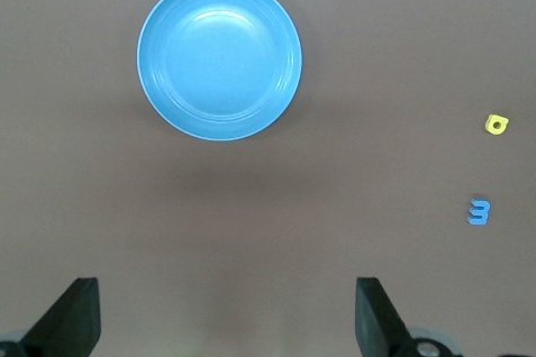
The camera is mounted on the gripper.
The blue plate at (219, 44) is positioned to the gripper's left.
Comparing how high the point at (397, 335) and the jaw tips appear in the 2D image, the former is lower.
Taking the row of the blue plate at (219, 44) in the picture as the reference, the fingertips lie below it.
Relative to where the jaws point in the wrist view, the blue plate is 12.6 cm up.
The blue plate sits 53.7 cm from the camera.
